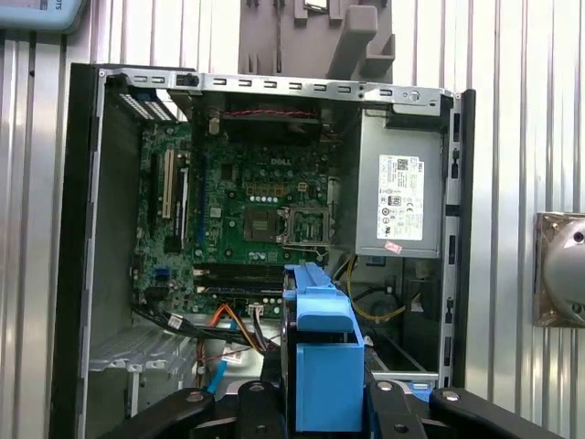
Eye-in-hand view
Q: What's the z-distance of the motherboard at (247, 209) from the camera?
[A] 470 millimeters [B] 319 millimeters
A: [A] 470 millimeters
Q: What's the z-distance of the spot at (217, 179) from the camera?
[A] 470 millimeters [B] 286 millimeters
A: [A] 470 millimeters
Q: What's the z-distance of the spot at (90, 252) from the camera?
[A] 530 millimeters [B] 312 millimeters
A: [B] 312 millimeters
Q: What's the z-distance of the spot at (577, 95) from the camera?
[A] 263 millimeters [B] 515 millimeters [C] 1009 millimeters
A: [B] 515 millimeters
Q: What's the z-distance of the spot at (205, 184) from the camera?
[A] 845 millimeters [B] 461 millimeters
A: [B] 461 millimeters
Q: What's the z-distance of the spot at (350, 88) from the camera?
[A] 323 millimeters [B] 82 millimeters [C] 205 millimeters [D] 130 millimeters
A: [A] 323 millimeters
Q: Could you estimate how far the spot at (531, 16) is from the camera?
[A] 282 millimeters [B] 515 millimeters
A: [B] 515 millimeters
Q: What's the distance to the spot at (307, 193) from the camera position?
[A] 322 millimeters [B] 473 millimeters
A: [B] 473 millimeters
